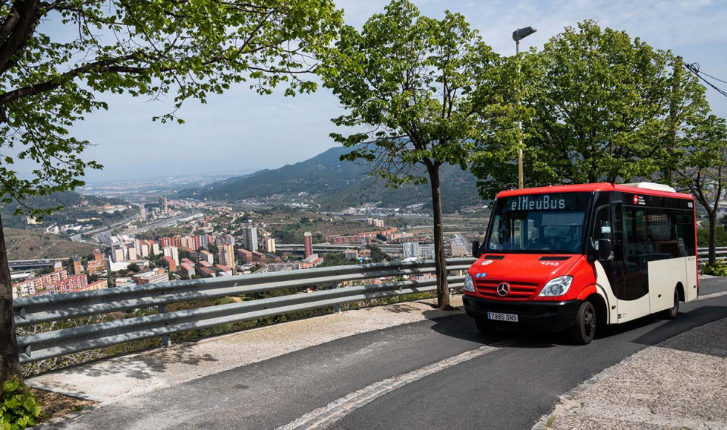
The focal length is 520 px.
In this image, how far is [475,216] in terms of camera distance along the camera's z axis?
169 ft

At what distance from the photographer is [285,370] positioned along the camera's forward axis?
6.68 metres

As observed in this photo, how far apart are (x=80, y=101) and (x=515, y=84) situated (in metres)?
8.17

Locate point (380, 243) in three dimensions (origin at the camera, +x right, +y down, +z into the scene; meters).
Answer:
(1.14, 1.95, 35.66)

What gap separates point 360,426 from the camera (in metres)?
4.74

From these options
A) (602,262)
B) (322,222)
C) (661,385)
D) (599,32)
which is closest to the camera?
(661,385)

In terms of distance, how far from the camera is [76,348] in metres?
6.44

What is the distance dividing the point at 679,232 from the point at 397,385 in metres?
8.37

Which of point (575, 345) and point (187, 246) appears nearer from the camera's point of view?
point (575, 345)

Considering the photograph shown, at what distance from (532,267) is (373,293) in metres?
3.96

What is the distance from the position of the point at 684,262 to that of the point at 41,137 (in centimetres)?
1238

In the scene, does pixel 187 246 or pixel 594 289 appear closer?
pixel 594 289

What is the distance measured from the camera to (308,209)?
74062 millimetres

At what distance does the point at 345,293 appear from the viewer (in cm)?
1048

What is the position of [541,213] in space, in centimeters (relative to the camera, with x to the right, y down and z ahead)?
(305, -3, 896)

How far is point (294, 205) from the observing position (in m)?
78.0

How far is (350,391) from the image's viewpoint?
5.77m

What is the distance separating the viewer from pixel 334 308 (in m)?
10.8

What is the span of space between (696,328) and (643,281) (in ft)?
3.78

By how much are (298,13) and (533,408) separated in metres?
5.36

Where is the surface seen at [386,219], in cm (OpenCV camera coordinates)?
(274, 48, 6147)

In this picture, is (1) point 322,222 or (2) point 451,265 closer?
(2) point 451,265

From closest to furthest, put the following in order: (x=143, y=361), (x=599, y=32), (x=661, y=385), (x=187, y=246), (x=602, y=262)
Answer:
(x=661, y=385) → (x=143, y=361) → (x=602, y=262) → (x=599, y=32) → (x=187, y=246)
